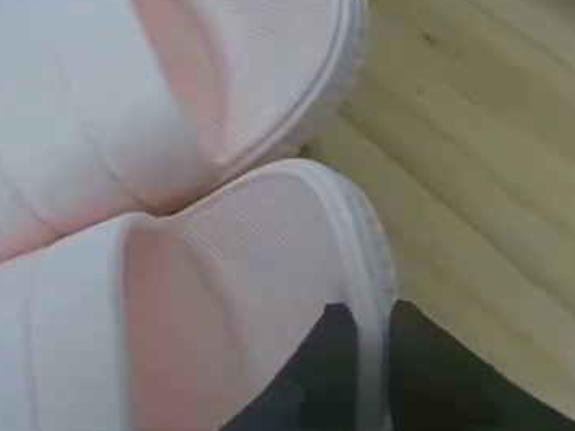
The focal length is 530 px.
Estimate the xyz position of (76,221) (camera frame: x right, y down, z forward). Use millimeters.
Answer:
(-54, 2, 139)

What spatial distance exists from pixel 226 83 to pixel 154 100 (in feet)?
0.07

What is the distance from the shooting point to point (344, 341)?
0.09 metres

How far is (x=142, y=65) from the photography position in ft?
0.44

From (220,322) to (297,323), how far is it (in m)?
0.02

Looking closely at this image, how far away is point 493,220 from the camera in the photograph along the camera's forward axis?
0.28 meters

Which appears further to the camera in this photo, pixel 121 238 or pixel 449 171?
pixel 449 171

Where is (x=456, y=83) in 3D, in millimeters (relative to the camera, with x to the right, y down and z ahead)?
(96, -75, 292)

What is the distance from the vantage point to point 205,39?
150 mm

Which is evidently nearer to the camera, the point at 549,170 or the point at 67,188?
the point at 67,188

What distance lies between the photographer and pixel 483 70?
0.29m

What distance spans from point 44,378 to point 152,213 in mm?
47

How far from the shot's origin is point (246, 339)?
0.413 ft

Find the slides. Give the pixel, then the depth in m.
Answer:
(52, 179), 0.136 m

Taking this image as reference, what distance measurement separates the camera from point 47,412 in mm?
117

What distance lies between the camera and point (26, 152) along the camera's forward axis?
0.14 metres

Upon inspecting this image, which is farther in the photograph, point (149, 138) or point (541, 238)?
point (541, 238)

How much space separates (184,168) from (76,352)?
0.05 meters
